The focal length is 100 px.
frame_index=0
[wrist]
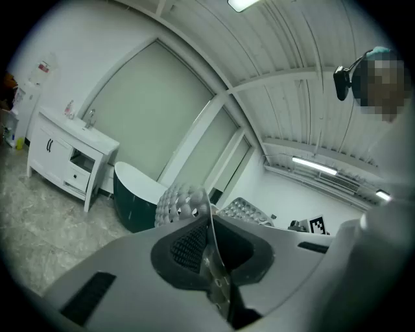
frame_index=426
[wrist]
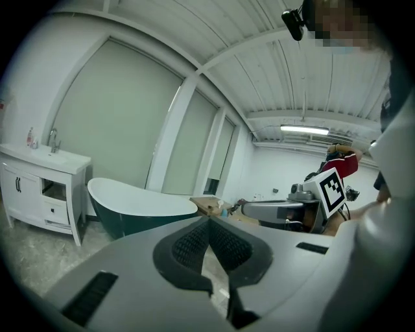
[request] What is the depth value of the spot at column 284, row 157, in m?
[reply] 2.95 metres
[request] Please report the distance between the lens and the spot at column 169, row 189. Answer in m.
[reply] 1.71 metres
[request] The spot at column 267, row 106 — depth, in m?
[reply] 1.95 metres
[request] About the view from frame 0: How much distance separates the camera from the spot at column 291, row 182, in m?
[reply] 2.88 metres
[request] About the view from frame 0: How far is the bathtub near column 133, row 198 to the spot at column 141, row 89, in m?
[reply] 1.51 metres
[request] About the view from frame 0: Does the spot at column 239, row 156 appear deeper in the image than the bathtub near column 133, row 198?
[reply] yep
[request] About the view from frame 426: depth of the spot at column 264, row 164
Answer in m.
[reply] 3.35 metres
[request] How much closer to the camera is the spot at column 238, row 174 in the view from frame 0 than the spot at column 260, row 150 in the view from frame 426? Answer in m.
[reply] 0.71 metres
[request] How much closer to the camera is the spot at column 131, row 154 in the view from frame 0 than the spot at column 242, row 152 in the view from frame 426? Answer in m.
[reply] 1.67 metres
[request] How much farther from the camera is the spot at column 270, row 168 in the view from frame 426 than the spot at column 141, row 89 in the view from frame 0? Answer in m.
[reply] 2.13 metres
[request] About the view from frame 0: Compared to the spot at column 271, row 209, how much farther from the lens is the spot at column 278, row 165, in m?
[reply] 0.52 metres
